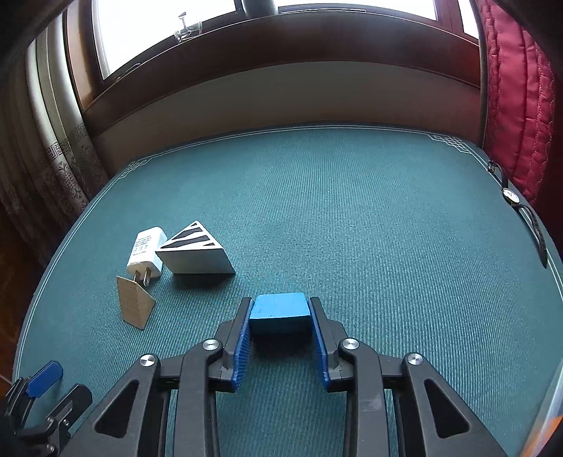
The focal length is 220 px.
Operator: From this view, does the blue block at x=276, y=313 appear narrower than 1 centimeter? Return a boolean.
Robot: false
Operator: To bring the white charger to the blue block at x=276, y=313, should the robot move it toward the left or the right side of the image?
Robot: right
